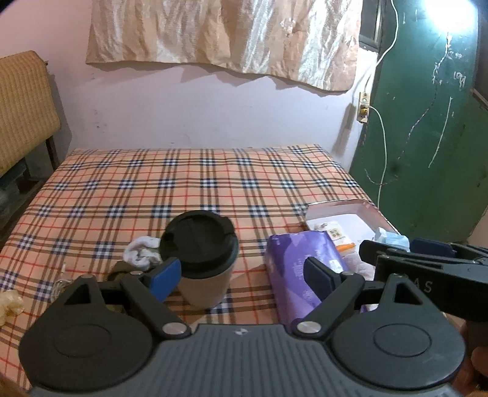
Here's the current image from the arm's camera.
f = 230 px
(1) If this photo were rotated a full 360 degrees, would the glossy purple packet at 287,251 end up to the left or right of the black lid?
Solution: Right
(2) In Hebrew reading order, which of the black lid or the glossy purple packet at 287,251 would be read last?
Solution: The black lid
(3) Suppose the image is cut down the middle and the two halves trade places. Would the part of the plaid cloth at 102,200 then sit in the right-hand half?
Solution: Yes
